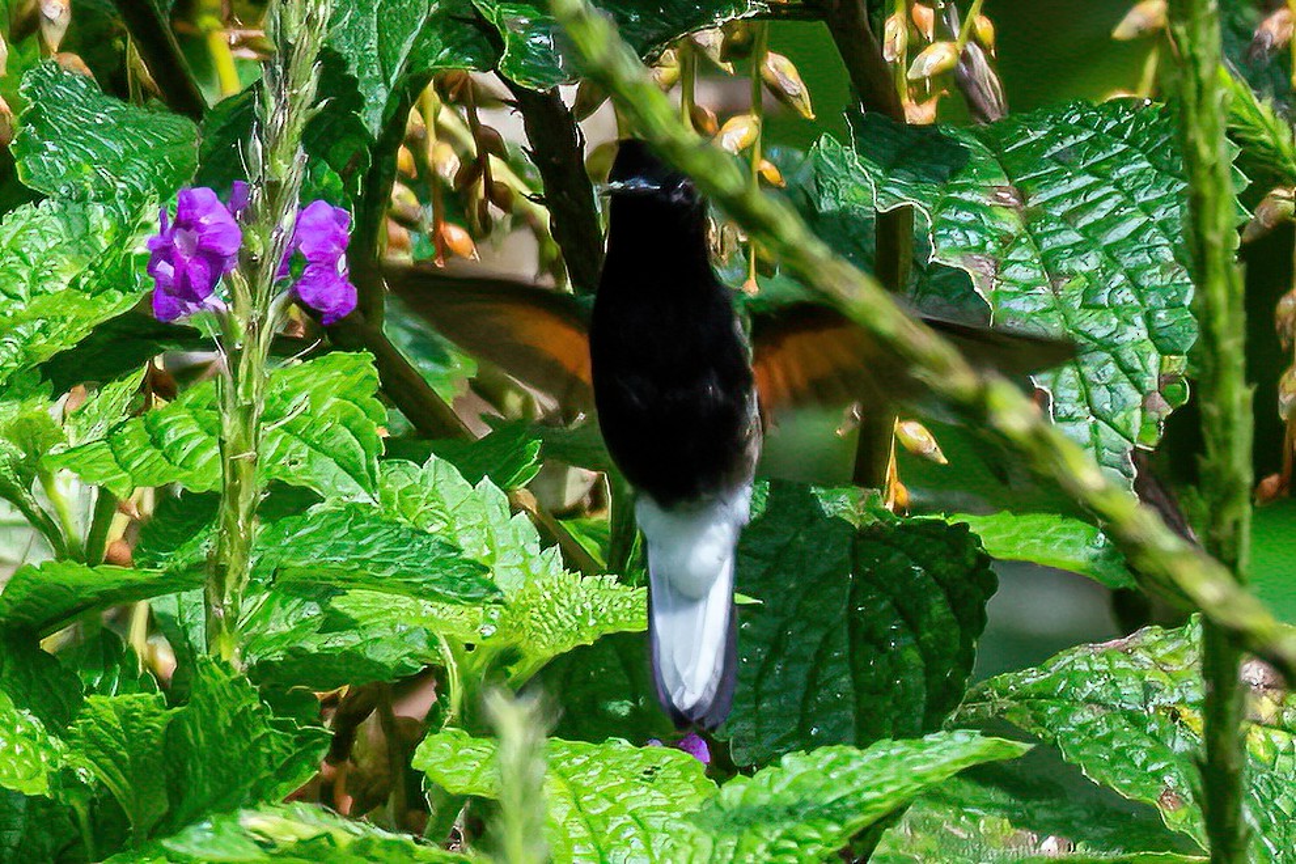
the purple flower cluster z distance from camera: 10.8 in
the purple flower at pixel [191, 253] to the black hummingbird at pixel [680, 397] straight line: 3.7 in
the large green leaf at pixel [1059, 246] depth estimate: 11.5 in
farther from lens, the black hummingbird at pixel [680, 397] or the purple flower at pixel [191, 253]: The black hummingbird
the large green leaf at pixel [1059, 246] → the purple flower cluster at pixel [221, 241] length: 4.1 in
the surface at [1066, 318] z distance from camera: 11.1 in
